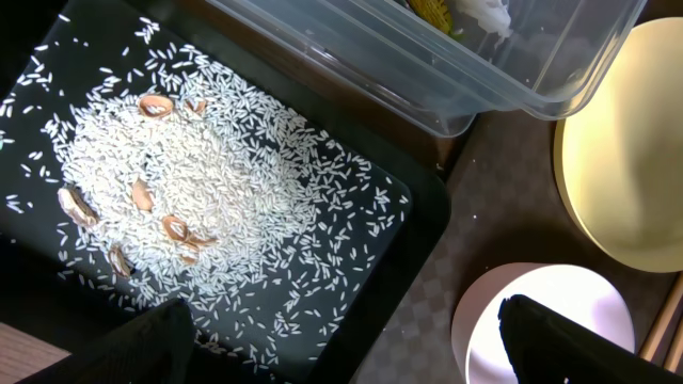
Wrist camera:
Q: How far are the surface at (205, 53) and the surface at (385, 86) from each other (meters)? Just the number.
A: 0.117
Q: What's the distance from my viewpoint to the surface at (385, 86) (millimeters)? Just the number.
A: 230
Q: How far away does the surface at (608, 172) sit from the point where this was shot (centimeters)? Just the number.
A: 26.5
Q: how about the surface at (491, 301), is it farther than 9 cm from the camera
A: yes
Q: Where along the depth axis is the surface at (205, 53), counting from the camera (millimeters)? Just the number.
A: 217
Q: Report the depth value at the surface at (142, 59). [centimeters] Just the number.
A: 21.2
